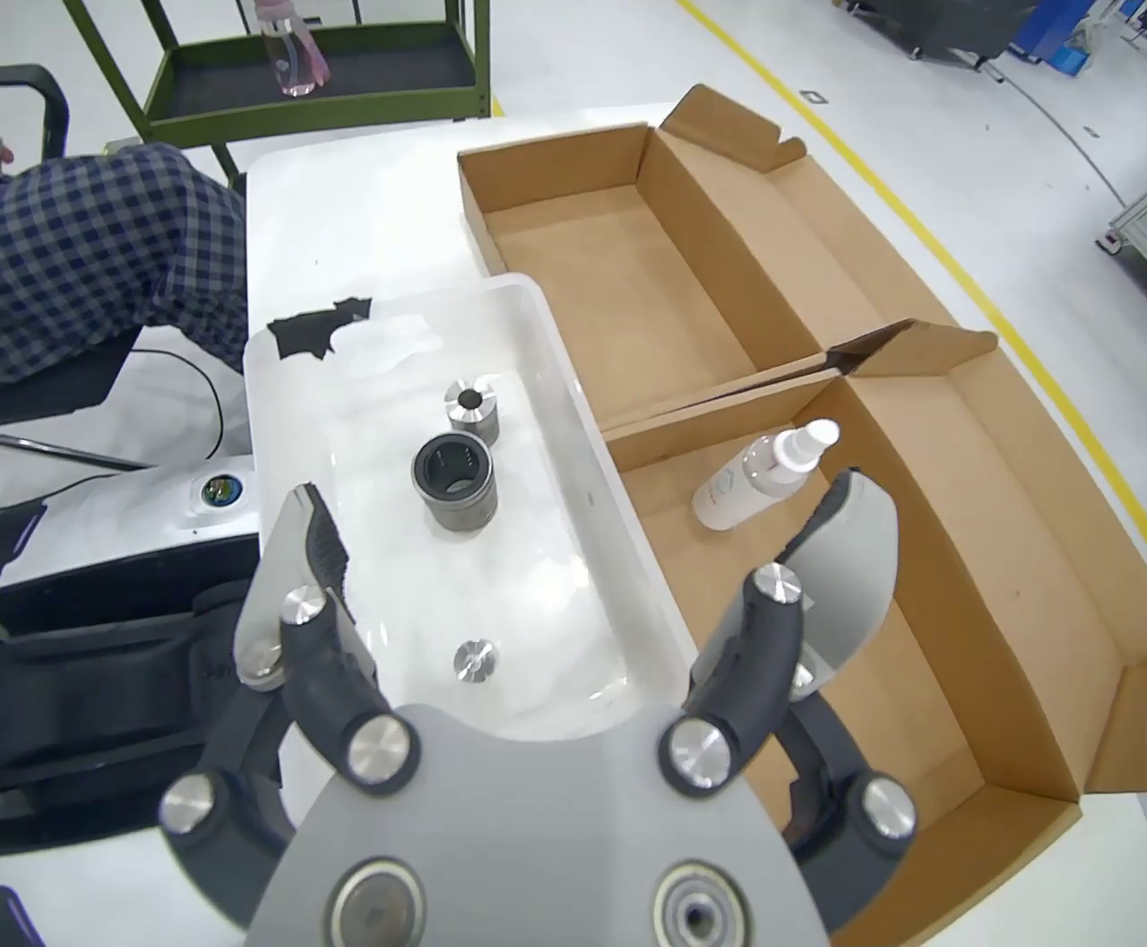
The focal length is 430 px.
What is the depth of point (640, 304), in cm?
41.7
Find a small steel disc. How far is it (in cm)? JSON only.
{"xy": [473, 660], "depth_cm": 25.3}
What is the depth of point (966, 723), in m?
0.279
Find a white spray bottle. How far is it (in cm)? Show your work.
Position in the image: (757, 476)
Endpoints: (745, 447), (789, 497)
Size in pixels = √((789 − 745)² + (497 − 447)²) = 67 px
Actual size ≈ 4.0 cm
Distance from the camera = focal length × actual size / size in pixels = 430 × 4.0 / 67 = 25.7 cm
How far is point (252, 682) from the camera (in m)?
0.077
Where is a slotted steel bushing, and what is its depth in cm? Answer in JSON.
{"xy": [473, 411], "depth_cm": 30.9}
